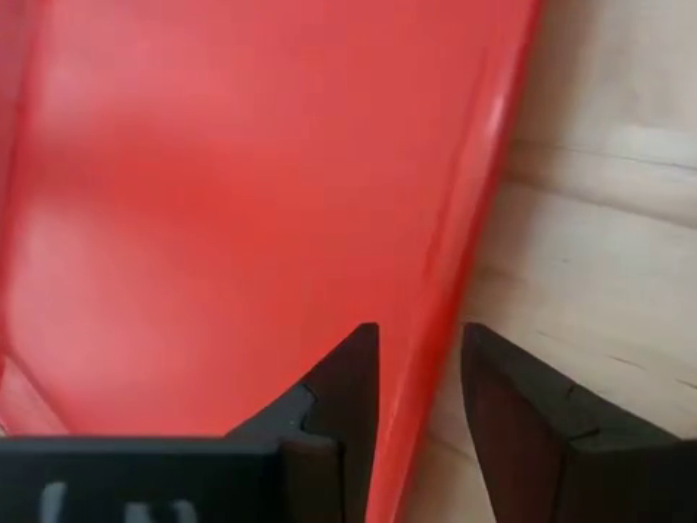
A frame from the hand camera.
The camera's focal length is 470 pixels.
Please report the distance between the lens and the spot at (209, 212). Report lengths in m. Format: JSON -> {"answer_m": 0.215}
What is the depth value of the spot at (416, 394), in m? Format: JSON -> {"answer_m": 0.137}
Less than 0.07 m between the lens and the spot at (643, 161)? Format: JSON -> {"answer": false}
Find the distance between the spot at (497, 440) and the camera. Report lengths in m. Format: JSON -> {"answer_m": 0.079}
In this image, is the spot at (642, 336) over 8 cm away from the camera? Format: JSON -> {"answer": true}
